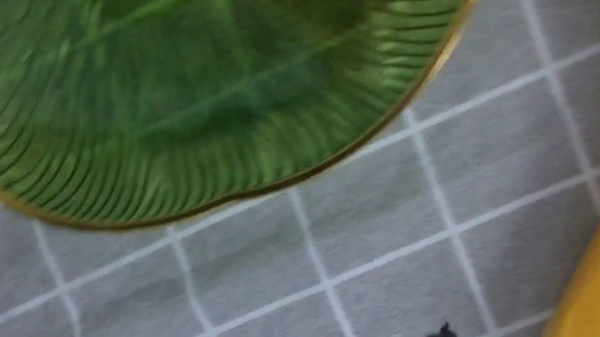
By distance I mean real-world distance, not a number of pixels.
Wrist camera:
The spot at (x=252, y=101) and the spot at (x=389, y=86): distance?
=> The spot at (x=389, y=86) lies at a distance from the spot at (x=252, y=101) of about 57 mm.
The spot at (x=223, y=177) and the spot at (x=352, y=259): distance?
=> The spot at (x=352, y=259) lies at a distance from the spot at (x=223, y=177) of about 56 mm.
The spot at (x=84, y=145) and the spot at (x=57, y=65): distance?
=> The spot at (x=57, y=65) lies at a distance from the spot at (x=84, y=145) of about 35 mm.
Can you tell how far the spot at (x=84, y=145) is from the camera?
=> Looking through the camera, the spot at (x=84, y=145) is about 266 mm away.
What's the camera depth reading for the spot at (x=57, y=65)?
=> As far as I can tell, the spot at (x=57, y=65) is 279 mm from the camera.
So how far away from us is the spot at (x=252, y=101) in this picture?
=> Relative to the camera, the spot at (x=252, y=101) sits at a depth of 260 mm.
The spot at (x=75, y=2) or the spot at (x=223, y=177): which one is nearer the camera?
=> In the depth comparison of the spot at (x=75, y=2) and the spot at (x=223, y=177), the closer one is the spot at (x=223, y=177).
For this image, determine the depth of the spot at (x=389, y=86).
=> From where the picture was taken, the spot at (x=389, y=86) is about 227 mm away.
